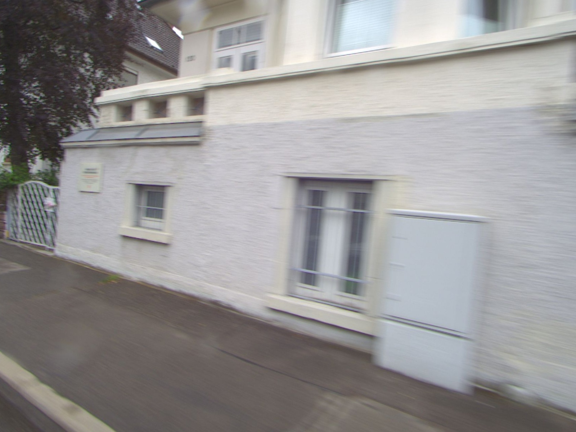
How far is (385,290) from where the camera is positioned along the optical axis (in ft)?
10.9

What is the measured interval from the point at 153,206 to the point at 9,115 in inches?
184

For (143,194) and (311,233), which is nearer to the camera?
(311,233)

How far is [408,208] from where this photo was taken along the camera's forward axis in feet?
11.6

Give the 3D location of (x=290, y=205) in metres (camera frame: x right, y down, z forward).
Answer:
(0.03, -0.12, 4.25)

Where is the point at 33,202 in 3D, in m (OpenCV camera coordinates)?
(-6.02, -0.31, 8.30)

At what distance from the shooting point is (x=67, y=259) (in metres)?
6.63

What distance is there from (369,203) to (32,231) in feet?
28.0

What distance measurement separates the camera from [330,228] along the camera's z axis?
4.18 meters

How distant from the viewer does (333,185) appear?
4.19 metres

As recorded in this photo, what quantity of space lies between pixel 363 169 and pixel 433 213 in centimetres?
82

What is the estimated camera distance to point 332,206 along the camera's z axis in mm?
4184

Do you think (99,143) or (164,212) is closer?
(164,212)

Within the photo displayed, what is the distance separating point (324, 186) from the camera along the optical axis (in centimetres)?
424

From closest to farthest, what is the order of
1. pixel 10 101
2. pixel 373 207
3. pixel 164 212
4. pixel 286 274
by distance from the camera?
pixel 373 207, pixel 286 274, pixel 164 212, pixel 10 101

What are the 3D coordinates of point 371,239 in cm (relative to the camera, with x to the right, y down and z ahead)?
(92, 25, 393)

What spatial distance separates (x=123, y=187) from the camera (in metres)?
5.86

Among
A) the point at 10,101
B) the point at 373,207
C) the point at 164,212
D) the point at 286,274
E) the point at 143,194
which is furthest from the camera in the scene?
the point at 10,101

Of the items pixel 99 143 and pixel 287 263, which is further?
pixel 99 143

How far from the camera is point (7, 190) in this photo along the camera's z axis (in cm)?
788

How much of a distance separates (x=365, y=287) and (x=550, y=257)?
1668 mm

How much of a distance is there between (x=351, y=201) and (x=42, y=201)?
269 inches

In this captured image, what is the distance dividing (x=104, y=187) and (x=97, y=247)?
1025mm
